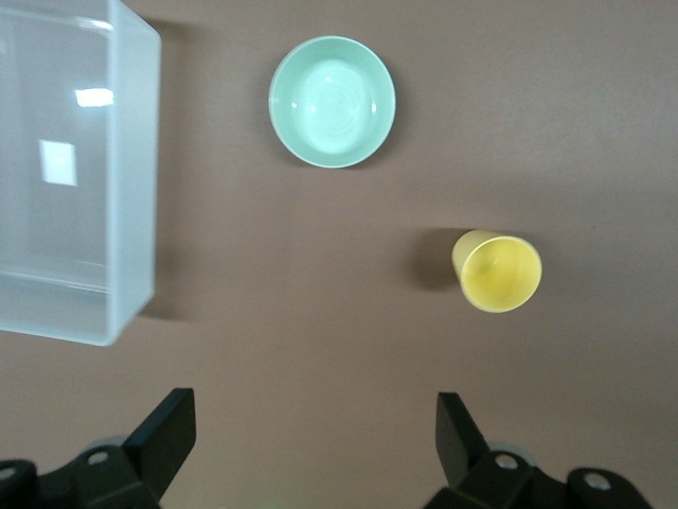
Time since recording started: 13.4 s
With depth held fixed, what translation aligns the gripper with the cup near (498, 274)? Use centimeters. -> Approximately 18.4 cm right and 2.0 cm up.
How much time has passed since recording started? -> 13.4 s
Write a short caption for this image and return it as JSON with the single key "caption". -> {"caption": "Tableware and a clear bin on a plain surface"}
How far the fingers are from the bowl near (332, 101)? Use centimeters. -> 35.3 cm, roughly.
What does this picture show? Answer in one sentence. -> A plain brownish surface seen from above holds a round dish, a small cup and part of a translucent bin, with two black gripper fingers at the bottom edge.
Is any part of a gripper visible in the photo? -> Yes, at the bottom edge.
